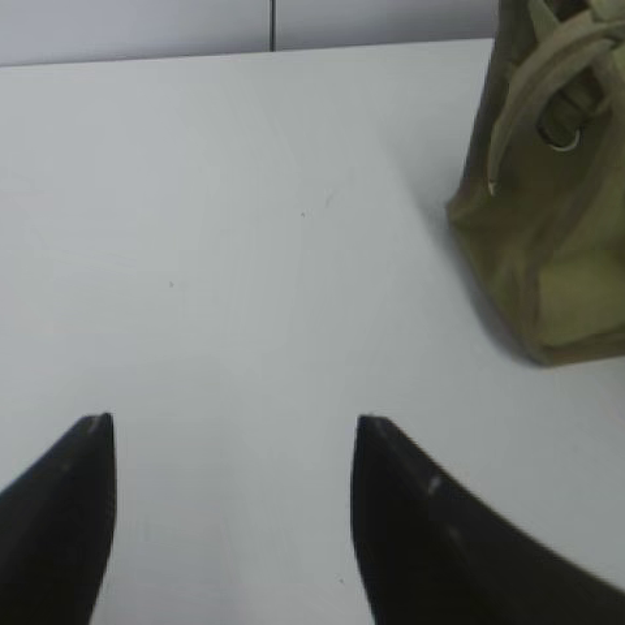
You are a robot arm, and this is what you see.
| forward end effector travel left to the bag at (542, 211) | 29.3 centimetres |
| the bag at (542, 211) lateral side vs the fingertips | right |
